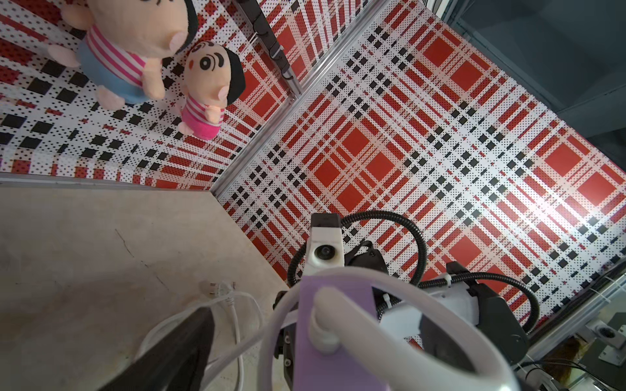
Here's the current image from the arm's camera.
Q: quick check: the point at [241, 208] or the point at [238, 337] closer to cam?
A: The point at [238, 337].
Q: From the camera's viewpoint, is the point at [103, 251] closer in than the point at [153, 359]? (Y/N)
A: N
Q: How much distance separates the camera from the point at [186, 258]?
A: I'd say 485 millimetres.
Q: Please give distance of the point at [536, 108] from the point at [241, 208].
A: Just about 1013 millimetres.
